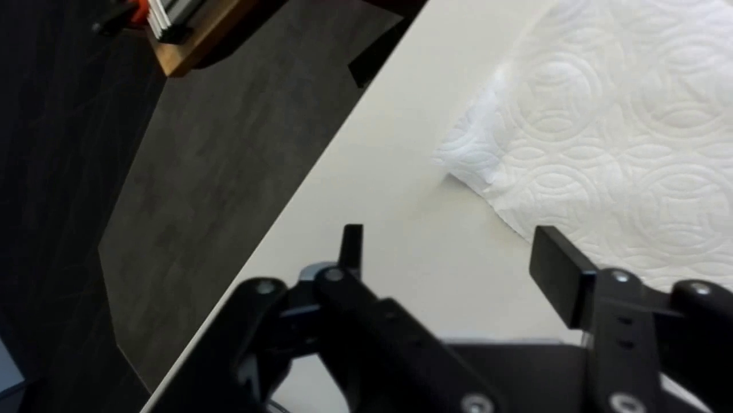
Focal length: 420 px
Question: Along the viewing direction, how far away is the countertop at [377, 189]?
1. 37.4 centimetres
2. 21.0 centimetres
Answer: 1

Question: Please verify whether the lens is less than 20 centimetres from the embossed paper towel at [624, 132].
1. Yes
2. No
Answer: 2

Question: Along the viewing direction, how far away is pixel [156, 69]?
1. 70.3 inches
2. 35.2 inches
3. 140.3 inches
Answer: 1

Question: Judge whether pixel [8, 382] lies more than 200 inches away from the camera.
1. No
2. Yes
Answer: 1

